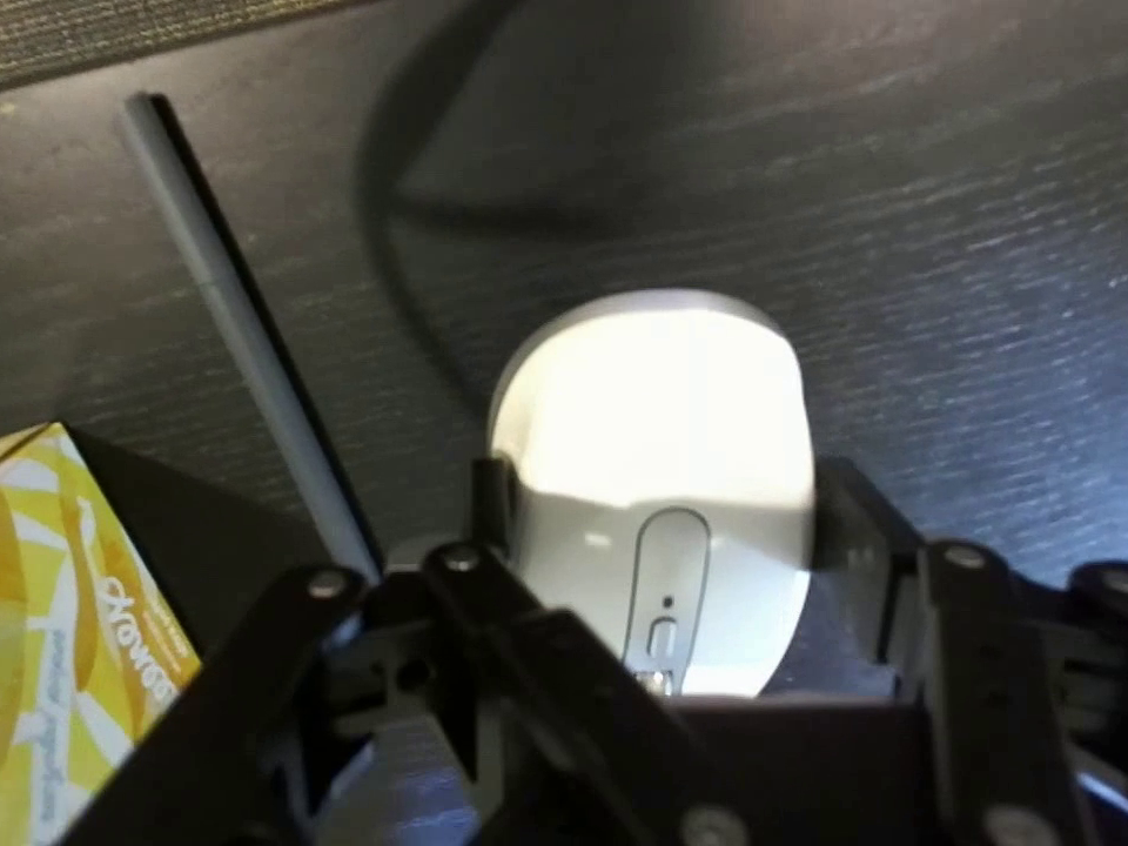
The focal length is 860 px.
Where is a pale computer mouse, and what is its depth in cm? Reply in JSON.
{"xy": [649, 418], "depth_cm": 14.5}
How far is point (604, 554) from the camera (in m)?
0.150
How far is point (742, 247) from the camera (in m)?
0.176
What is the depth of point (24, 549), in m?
0.164
